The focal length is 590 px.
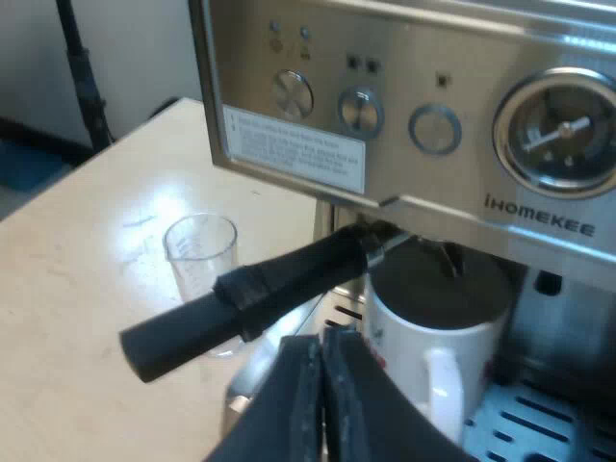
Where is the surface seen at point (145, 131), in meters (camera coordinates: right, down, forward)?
(-0.218, -0.141, 0.754)

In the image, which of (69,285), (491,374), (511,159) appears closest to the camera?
(511,159)

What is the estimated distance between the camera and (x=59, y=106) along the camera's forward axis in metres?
1.71

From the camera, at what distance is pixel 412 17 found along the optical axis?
0.650ft

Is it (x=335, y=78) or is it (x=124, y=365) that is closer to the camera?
(x=335, y=78)

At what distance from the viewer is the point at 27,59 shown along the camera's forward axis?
1633 mm

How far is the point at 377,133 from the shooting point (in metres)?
0.23

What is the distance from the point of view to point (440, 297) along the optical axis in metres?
0.32

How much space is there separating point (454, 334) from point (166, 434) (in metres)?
0.24

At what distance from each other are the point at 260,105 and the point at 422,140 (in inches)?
2.84

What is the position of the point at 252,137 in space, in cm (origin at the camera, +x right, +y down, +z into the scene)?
(-2.9, -4.7, 26.3)

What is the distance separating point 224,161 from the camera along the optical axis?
0.923 ft

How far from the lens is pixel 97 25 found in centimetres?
138.6

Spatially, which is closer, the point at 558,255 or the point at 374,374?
the point at 374,374

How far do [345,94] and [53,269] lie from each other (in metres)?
0.43

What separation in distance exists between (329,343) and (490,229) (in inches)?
5.55

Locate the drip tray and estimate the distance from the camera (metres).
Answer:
(529, 423), 0.372 metres

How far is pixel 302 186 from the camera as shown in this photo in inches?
10.47
